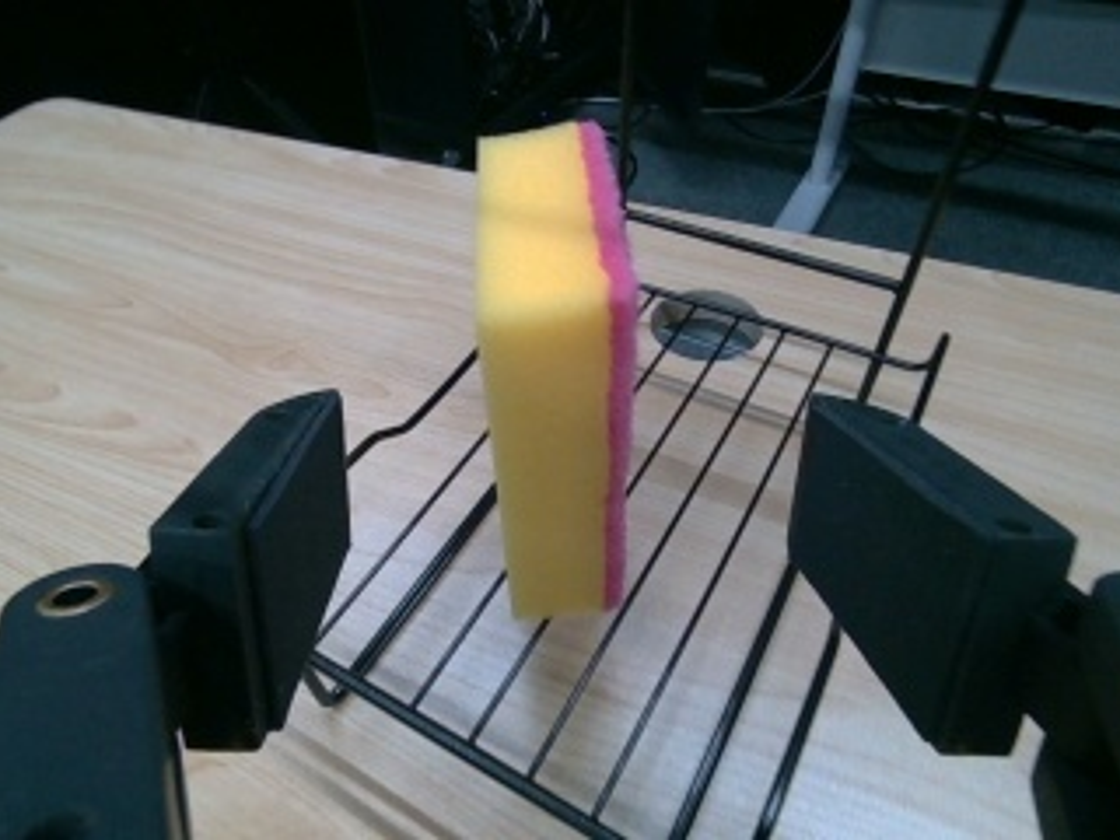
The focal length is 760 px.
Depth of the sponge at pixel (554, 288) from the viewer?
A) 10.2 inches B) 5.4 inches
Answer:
B
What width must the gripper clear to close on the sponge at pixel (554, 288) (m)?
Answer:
0.028 metres
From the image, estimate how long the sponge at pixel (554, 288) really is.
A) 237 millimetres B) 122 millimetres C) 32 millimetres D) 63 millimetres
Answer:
B
